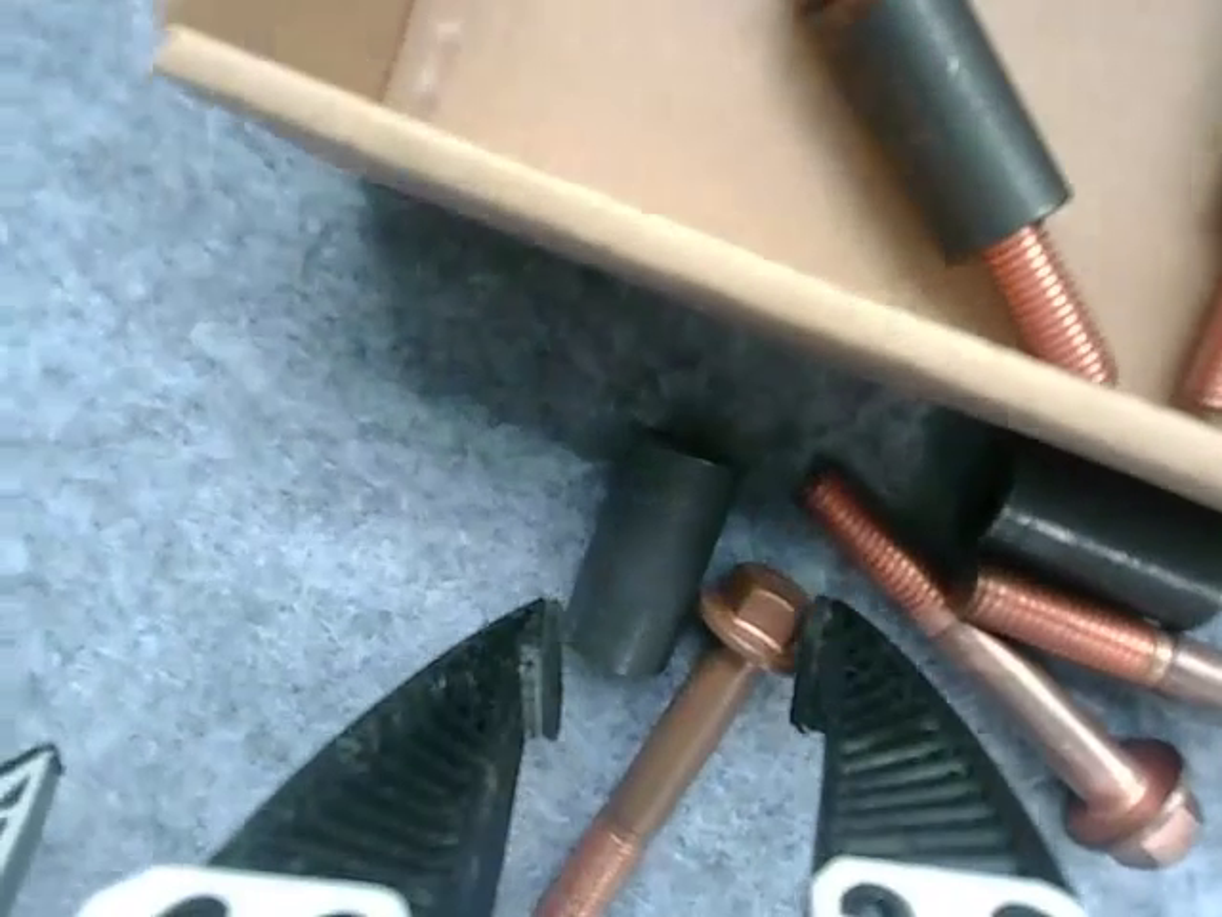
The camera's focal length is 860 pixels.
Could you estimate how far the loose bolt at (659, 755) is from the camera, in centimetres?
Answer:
13.3 centimetres
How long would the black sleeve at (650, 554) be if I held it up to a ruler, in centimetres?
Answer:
3.9 centimetres
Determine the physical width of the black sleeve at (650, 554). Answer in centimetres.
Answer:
1.7 centimetres
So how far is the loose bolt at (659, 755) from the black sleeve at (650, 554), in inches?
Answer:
1.3 inches
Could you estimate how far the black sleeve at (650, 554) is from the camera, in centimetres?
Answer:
12.4 centimetres
